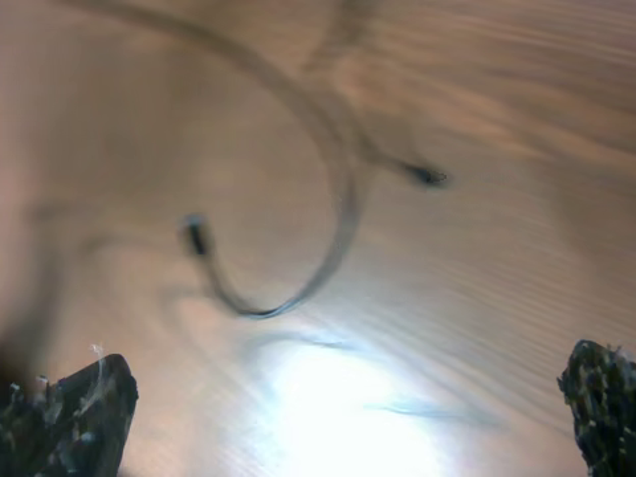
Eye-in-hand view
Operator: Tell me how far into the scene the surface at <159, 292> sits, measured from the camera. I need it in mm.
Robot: 403 mm
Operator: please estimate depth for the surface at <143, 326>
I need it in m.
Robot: 0.405 m
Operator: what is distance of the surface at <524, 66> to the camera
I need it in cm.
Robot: 30.5 cm
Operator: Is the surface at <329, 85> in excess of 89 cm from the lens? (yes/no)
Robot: no
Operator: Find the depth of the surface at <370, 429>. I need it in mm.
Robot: 315 mm
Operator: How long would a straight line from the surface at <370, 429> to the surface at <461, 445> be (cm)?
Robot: 6.5 cm
